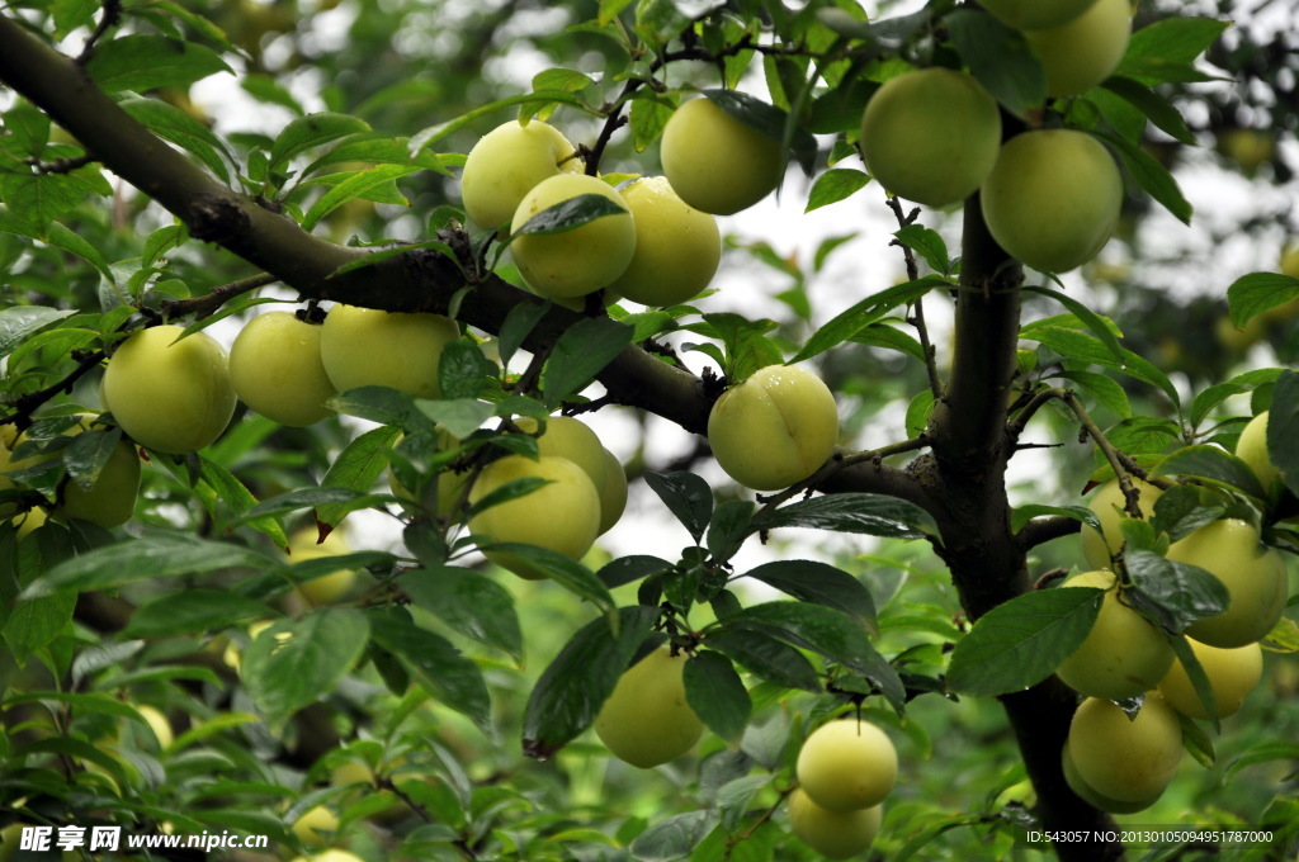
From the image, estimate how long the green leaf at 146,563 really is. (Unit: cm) 7.3 cm
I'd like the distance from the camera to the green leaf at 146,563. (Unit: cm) 48.5 cm
